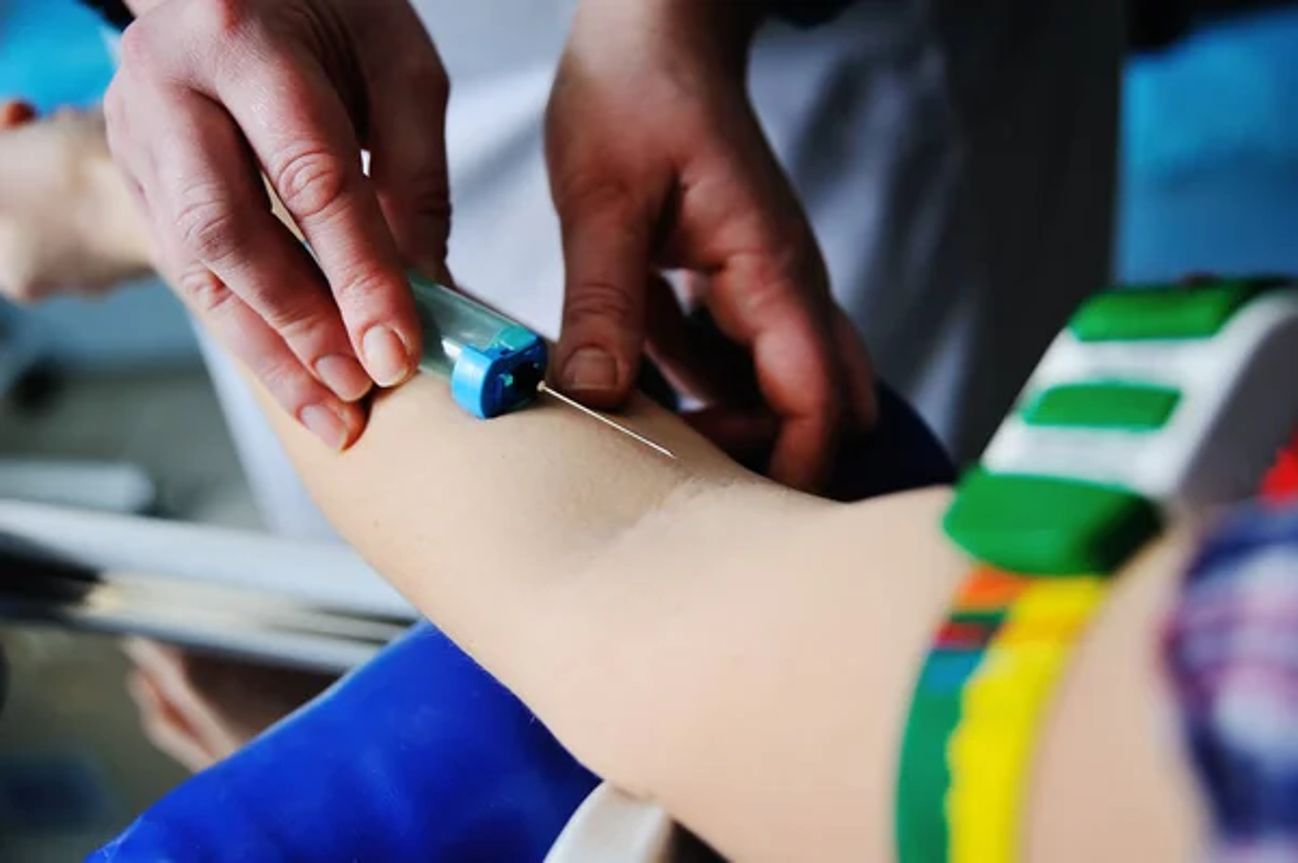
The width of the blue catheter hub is 18 mm.
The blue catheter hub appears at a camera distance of 352 mm.
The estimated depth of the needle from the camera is 358 mm.
